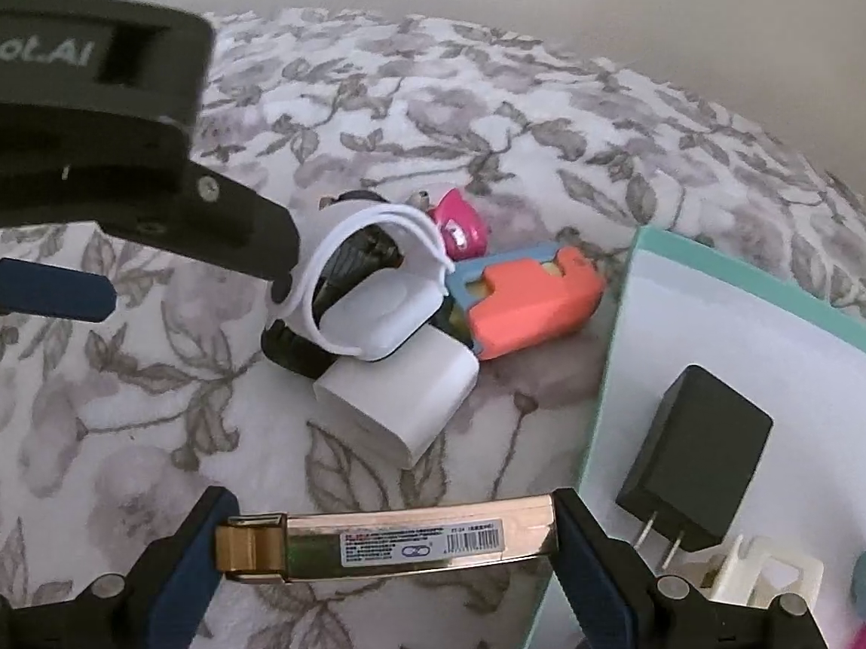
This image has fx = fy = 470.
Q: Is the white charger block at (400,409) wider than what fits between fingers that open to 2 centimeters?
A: yep
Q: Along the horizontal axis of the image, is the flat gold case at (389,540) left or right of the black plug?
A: left
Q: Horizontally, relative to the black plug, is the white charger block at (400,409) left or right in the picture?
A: left
